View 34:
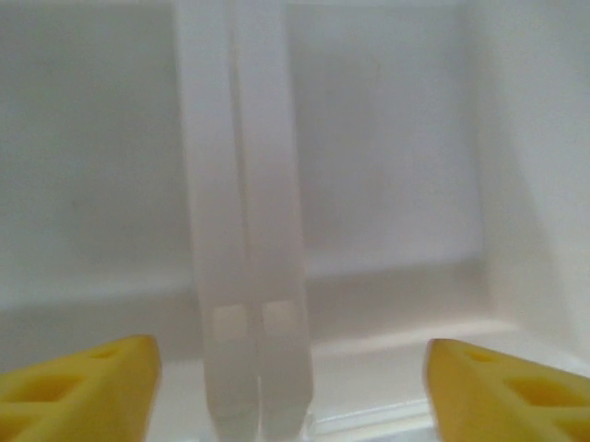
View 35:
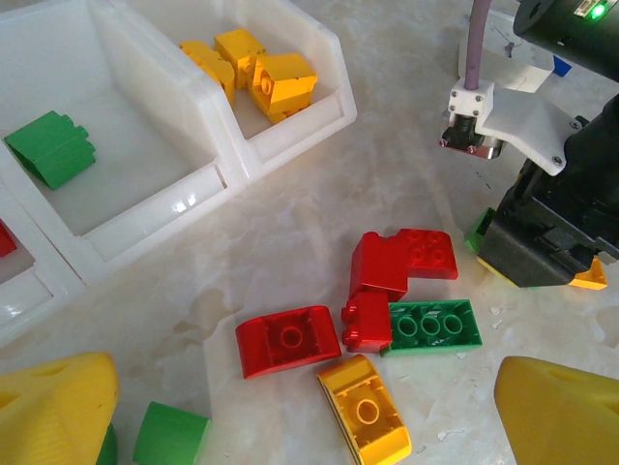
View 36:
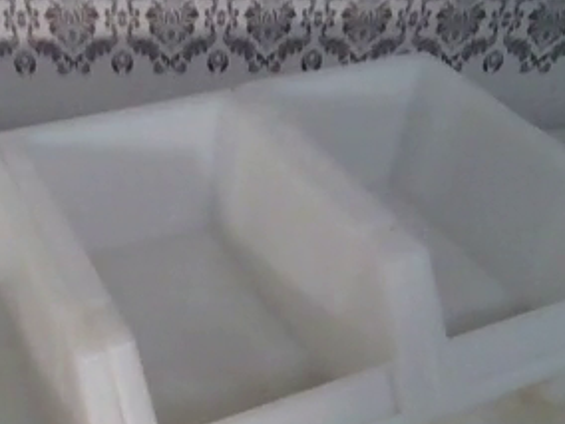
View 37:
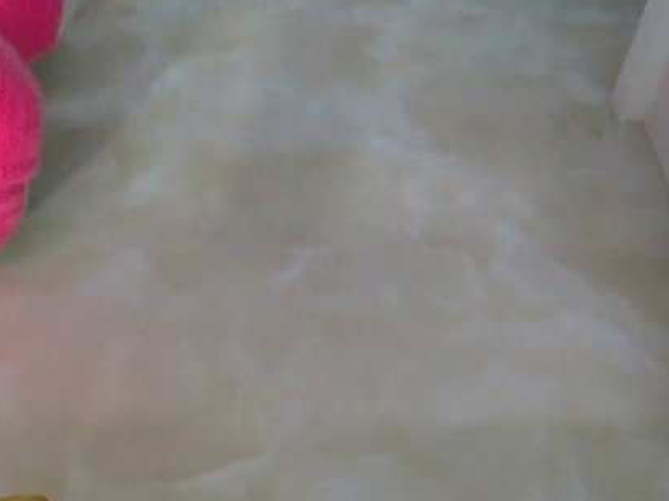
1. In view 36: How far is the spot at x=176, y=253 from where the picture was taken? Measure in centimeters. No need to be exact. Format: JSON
{"answer_cm": 41}
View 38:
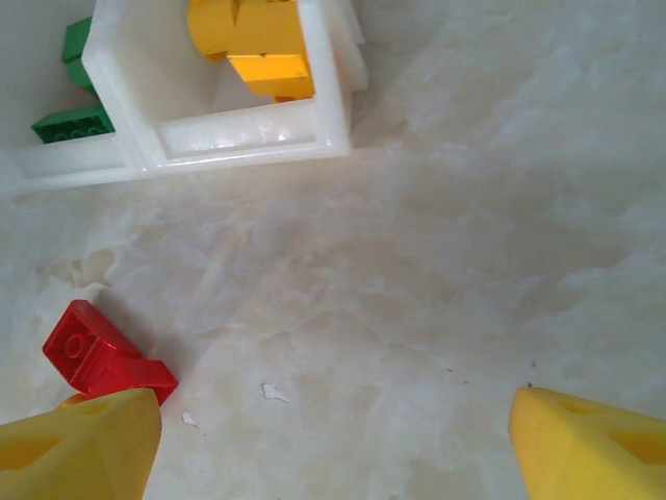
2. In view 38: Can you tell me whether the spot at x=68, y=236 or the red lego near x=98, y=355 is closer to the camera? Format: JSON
{"answer": "red lego near x=98, y=355"}
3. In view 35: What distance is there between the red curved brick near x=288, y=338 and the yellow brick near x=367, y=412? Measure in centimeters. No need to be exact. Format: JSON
{"answer_cm": 6}
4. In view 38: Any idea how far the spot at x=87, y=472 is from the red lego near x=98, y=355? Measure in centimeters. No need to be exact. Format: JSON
{"answer_cm": 18}
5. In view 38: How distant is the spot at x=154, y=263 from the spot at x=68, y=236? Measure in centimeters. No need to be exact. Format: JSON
{"answer_cm": 9}
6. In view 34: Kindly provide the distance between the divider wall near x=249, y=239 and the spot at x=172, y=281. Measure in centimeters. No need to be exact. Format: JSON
{"answer_cm": 8}
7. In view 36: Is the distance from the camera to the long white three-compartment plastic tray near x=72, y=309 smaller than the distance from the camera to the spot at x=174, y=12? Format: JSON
{"answer": true}
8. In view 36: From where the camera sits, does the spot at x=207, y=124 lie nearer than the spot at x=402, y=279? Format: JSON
{"answer": false}
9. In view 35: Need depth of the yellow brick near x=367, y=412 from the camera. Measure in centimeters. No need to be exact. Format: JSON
{"answer_cm": 22}
